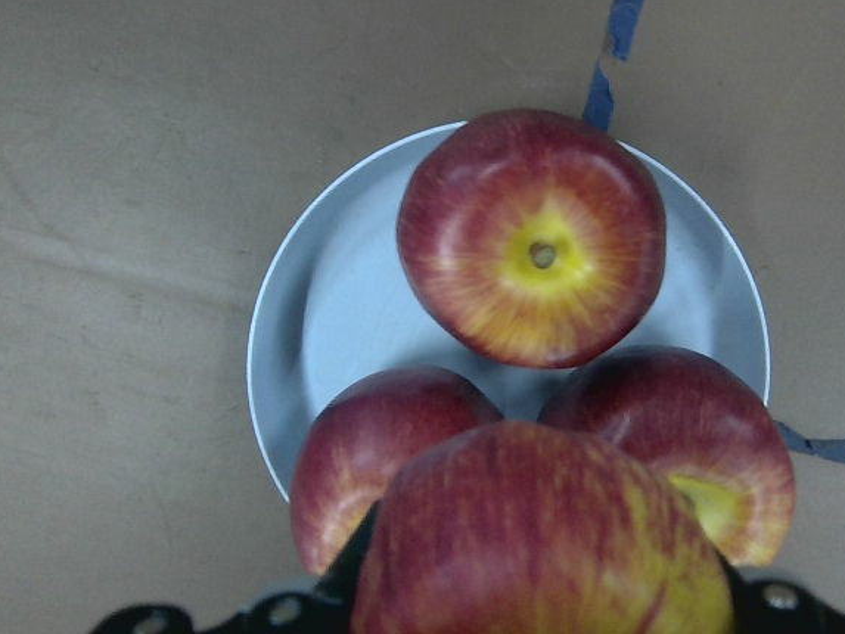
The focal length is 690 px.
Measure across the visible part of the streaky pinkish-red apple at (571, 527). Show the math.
True span ~ 5.3 cm
Endpoints: (375, 527), (701, 527)
Span in the image = 701 - 375 = 326 px
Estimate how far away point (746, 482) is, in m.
0.19
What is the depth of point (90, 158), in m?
0.25
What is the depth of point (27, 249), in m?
0.26
